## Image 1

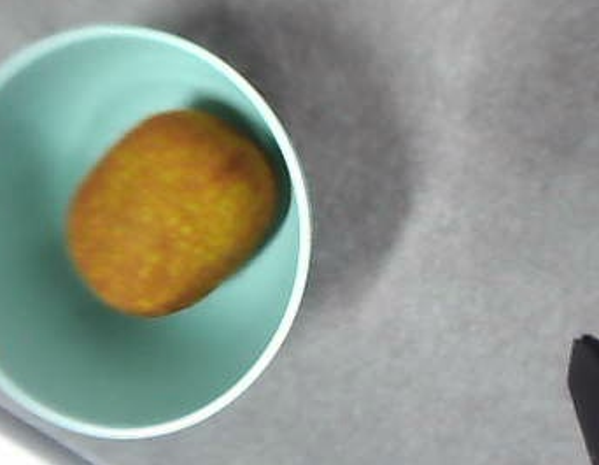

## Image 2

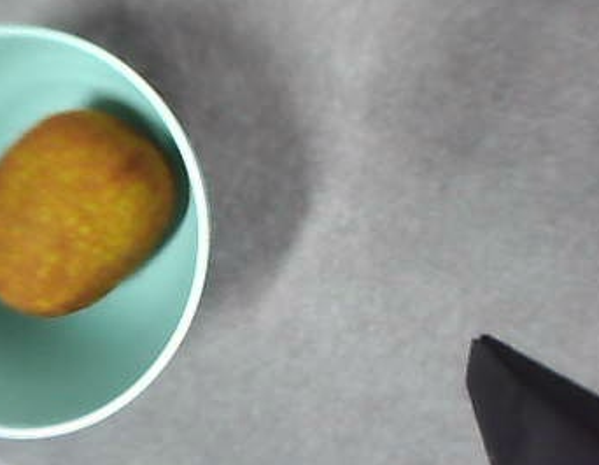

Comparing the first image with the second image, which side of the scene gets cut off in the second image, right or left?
left
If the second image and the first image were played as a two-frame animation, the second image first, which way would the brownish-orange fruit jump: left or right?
right
